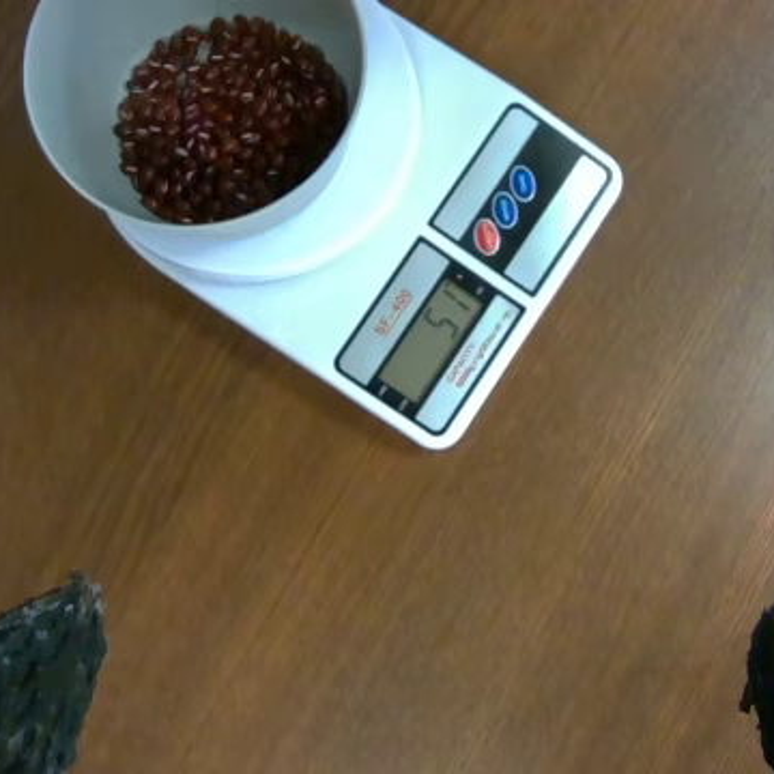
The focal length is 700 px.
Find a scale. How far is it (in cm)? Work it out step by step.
Position in the image: (433, 246)
Opposite edges: (273, 347), (465, 59)
Span in the image = √((465 − 273)² + (347 − 59)²) = 346 px
Actual span ≈ 15.2 cm
Distance from the camera = focal length × actual span / span in the image = 700 × 15.2 / 346 = 30.8 cm
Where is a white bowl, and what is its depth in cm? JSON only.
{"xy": [89, 39], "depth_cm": 26.2}
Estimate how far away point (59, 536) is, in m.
0.309
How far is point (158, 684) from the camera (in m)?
0.302
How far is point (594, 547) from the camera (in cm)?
30.8
